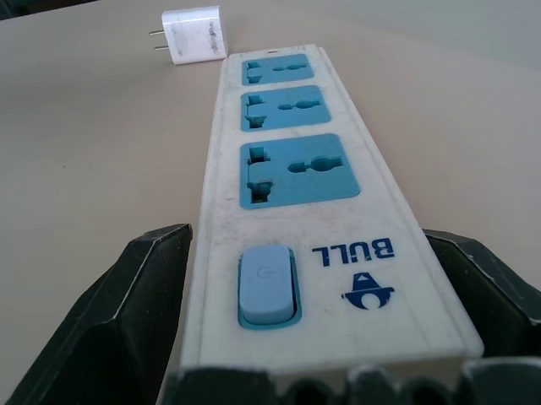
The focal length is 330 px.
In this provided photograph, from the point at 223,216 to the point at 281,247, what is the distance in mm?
21

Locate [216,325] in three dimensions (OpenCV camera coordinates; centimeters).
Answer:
(-1.0, 2.4, 6.6)

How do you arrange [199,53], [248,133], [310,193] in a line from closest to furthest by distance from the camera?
[310,193]
[248,133]
[199,53]

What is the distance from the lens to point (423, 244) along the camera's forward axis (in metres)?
0.076

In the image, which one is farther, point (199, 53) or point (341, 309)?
point (199, 53)

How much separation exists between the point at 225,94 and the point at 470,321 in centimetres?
12.1

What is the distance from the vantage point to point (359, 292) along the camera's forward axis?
0.068 metres

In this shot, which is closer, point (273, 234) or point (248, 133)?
point (273, 234)

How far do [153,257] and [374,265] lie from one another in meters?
0.049

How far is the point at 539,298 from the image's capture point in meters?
0.060

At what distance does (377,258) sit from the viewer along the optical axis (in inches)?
2.89

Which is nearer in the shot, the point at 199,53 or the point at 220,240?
the point at 220,240

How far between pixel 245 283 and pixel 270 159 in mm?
48

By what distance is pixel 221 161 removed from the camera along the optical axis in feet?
0.353

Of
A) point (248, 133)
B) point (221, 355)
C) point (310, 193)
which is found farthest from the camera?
point (248, 133)

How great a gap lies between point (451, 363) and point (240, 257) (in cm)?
4.6

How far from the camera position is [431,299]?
6.6 cm

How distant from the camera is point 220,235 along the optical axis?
83mm

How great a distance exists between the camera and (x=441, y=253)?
79 millimetres

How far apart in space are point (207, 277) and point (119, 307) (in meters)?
0.020

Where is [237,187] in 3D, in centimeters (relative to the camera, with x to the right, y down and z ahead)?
(-0.8, -0.4, 9.7)

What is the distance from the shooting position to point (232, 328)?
65mm

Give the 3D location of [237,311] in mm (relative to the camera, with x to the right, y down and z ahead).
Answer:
(-6, 22, 68)
